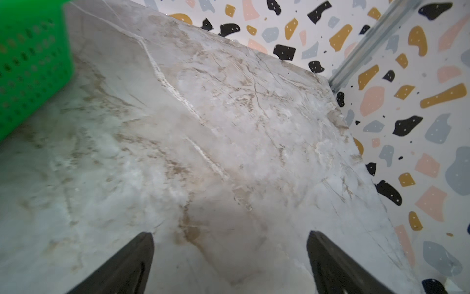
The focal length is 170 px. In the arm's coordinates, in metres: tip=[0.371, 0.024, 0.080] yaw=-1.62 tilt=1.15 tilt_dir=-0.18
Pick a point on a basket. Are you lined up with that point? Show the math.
Basket: pixel (36, 63)
Going straight down, the gripper lands at: (211, 255)
Gap right in the picture ≈ -0.173 m
Gap up in the picture ≈ 0.118 m
Picture right, in the arm's axes = (cos(yaw), sin(yaw)) = (cos(-1.62), sin(-1.62)) = (-0.049, -0.999)
Picture up, in the arm's axes = (-sin(yaw), cos(yaw)) = (0.999, -0.049)
Move = gap right × picture right + gap up × picture up = -0.173 × (-0.049, -0.999) + 0.118 × (0.999, -0.049) = (0.126, 0.167) m
Goal = tip + move = (0.371, 0.024) + (0.126, 0.167) = (0.497, 0.191) m
Distance to move = √(0.126² + 0.167²) = 0.209 m
Lined up (within 0.02 m)? 0.209 ≥ 0.02, so no
